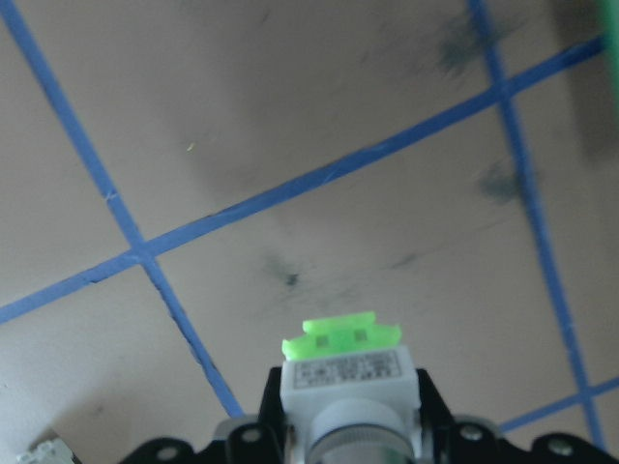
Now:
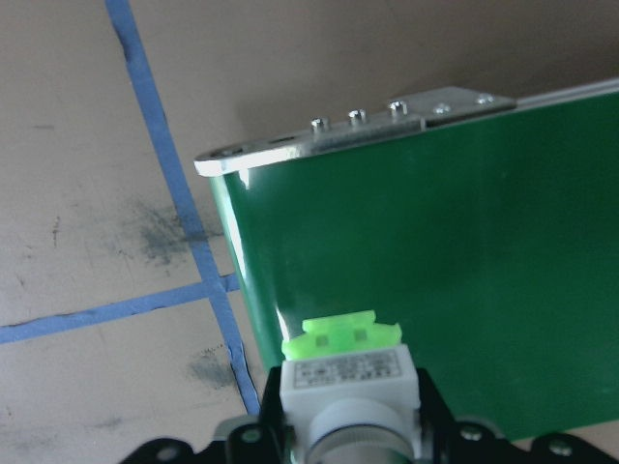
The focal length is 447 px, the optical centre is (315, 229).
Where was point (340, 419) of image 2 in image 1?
moved
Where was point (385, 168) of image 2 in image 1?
out of view
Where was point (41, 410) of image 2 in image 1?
[344, 257]
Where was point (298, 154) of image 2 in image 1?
out of view
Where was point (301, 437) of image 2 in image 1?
moved
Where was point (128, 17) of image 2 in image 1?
out of view
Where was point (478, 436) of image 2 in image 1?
on the gripper
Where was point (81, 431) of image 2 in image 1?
[380, 275]
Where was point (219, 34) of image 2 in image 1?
out of view
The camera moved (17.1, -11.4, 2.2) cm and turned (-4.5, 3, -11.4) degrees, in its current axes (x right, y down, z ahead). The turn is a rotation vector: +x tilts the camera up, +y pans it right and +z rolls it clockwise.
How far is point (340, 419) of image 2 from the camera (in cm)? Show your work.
Same point in image 1: it moved, so can't triangulate
Depth by eye ≈ 11.8 cm
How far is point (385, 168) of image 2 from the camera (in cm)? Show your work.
Same point in image 1: out of view, so can't triangulate
Depth by eye ≈ 16.0 cm
